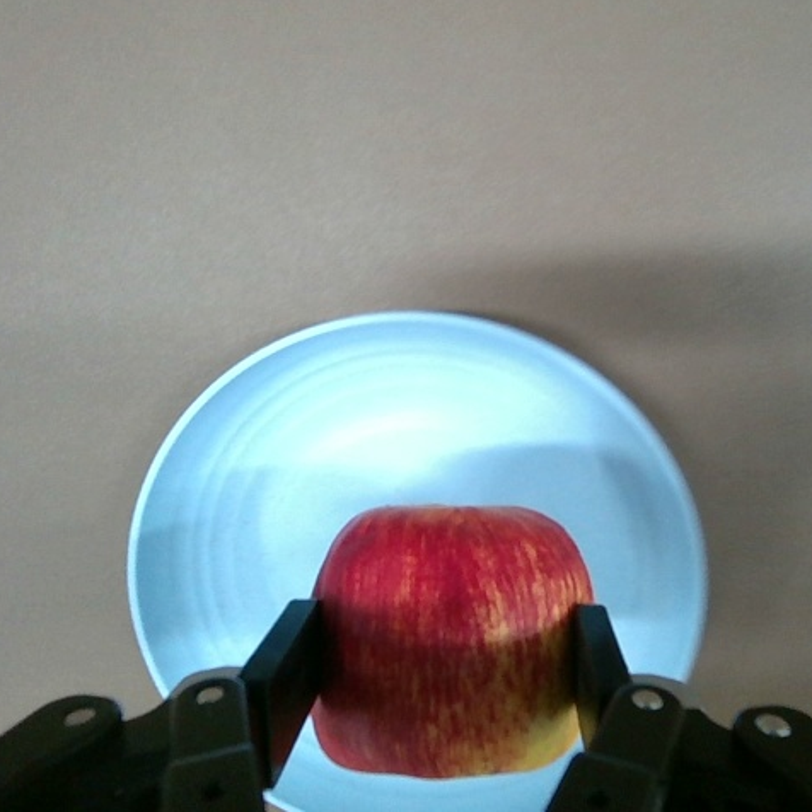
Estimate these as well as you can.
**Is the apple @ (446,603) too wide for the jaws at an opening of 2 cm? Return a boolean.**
true

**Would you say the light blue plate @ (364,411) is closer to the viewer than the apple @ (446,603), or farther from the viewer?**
farther

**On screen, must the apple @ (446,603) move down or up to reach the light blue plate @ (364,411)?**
up

